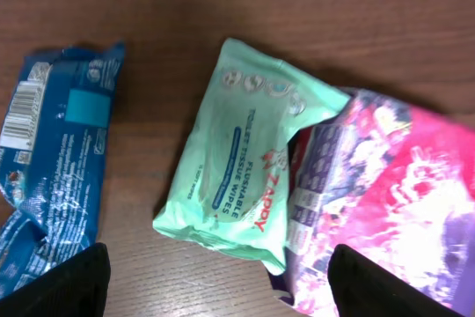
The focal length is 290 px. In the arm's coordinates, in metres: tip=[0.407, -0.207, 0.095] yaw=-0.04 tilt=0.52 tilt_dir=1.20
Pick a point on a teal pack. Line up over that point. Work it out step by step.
Teal pack: pixel (224, 212)
Where the gripper would land: (192, 220)
Offset right in the picture ≈ 0.017 m
Offset up in the picture ≈ 0.007 m
Picture right, in the arm's axes = (cos(yaw), sin(yaw)) = (cos(-0.04), sin(-0.04)) = (0.999, -0.040)
Picture up, in the arm's axes = (-sin(yaw), cos(yaw)) = (0.040, 0.999)
Move = offset right × picture right + offset up × picture up = 0.017 × (0.999, -0.040) + 0.007 × (0.040, 0.999) = (0.017, 0.006) m
Goal = tip + move = (0.407, -0.207) + (0.017, 0.006) = (0.424, -0.201) m
Length of the move = √(0.017² + 0.006²) = 0.018 m
Lined up already (within 0.02 m)? 0.018 < 0.02, so yes
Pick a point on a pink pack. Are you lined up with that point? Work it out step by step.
Pink pack: pixel (394, 168)
Where the gripper would land: (192, 220)
Offset right in the picture ≈ 0.104 m
Offset up in the picture ≈ 0.031 m
Picture right, in the arm's axes = (cos(yaw), sin(yaw)) = (cos(-0.04), sin(-0.04)) = (0.999, -0.040)
Picture up, in the arm's axes = (-sin(yaw), cos(yaw)) = (0.040, 0.999)
Move = offset right × picture right + offset up × picture up = 0.104 × (0.999, -0.040) + 0.031 × (0.040, 0.999) = (0.105, 0.027) m
Goal = tip + move = (0.407, -0.207) + (0.105, 0.027) = (0.512, -0.180) m
Length of the move = √(0.105² + 0.027²) = 0.108 m
Lined up (within 0.02 m)? 0.108 ≥ 0.02, so no
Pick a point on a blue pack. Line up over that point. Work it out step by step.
Blue pack: pixel (54, 133)
Where the gripper would land: (192, 220)
Offset right in the picture ≈ -0.072 m
Offset up in the picture ≈ 0.048 m
Picture right, in the arm's axes = (cos(yaw), sin(yaw)) = (cos(-0.04), sin(-0.04)) = (0.999, -0.040)
Picture up, in the arm's axes = (-sin(yaw), cos(yaw)) = (0.040, 0.999)
Move = offset right × picture right + offset up × picture up = -0.072 × (0.999, -0.040) + 0.048 × (0.040, 0.999) = (-0.070, 0.051) m
Goal = tip + move = (0.407, -0.207) + (-0.070, 0.051) = (0.337, -0.156) m
Length of the move = √((-0.070)² + 0.051²) = 0.087 m
Lined up already (within 0.02 m)? 0.087 ≥ 0.02, so no
